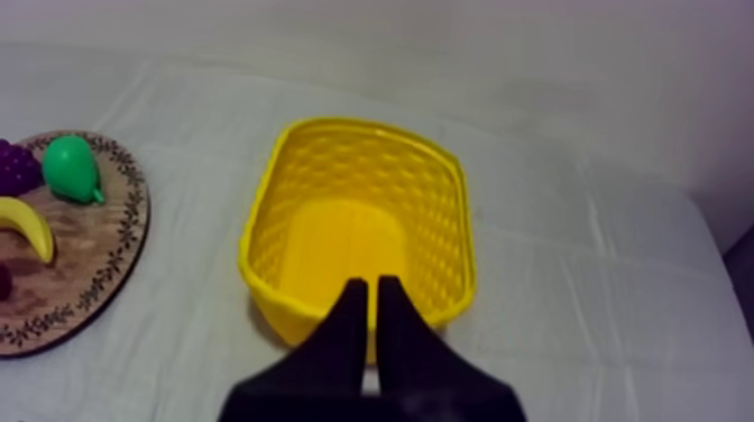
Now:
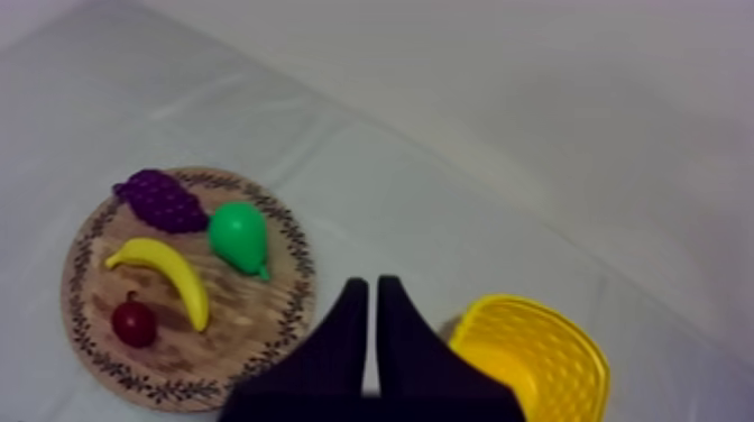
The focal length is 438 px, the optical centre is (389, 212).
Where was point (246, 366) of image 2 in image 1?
[94, 280]
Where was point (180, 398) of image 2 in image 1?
[38, 333]
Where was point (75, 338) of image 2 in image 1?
out of view
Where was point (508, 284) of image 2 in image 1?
hidden
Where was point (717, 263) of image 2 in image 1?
[552, 71]
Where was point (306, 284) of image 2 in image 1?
[138, 192]
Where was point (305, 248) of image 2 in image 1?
[132, 164]
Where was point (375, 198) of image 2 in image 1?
[192, 113]
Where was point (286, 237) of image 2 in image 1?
[115, 162]
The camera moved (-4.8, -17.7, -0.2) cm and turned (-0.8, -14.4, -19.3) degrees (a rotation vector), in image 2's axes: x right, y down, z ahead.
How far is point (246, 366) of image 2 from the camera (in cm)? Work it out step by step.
Match in image 1: (94, 280)
Lens distortion: too large to triangulate
Depth: about 40.4 cm
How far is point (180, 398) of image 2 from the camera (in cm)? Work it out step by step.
Match in image 1: (38, 333)
Lens distortion: too large to triangulate
Depth: about 36.6 cm
